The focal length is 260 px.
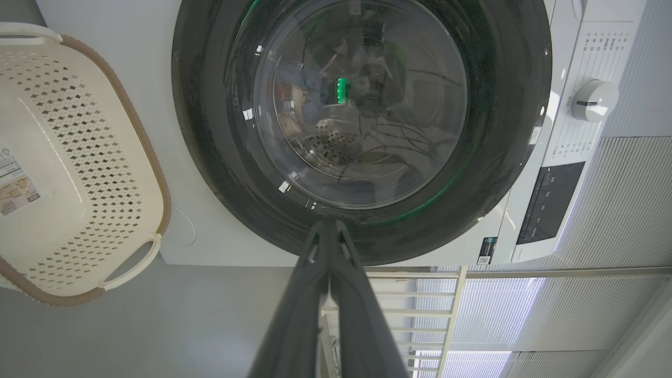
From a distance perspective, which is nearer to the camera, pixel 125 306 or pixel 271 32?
pixel 271 32

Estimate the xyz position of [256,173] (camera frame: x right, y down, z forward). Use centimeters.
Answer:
(-11.0, -1.5, 36.1)

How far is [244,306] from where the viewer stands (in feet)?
2.945

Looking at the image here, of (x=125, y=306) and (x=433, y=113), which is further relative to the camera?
(x=125, y=306)

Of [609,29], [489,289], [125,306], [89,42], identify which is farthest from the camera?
[489,289]

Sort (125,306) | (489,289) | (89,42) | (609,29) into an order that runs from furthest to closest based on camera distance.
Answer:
(489,289) > (125,306) > (89,42) > (609,29)

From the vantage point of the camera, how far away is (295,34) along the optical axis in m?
0.319

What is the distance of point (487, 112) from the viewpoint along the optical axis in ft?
0.988

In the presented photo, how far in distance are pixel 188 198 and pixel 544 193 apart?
55.4 cm

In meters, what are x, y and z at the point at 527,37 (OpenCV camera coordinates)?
(0.197, -0.151, 0.252)

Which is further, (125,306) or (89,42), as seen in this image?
(125,306)

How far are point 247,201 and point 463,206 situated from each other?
0.301 meters

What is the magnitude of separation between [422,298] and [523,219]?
4.441ft

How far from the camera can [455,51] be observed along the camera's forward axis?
0.296m

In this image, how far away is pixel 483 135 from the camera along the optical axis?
31.1 centimetres

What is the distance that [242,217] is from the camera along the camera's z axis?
1.246 ft

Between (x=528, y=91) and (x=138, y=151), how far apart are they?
1.700 ft

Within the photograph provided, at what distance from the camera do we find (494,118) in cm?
30.0

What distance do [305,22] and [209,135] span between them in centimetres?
18.7

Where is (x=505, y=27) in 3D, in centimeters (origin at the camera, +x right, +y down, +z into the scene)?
(17.7, -16.3, 25.4)

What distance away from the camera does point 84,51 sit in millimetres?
280

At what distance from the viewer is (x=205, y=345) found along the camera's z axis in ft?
2.205

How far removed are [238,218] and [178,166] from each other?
0.135m
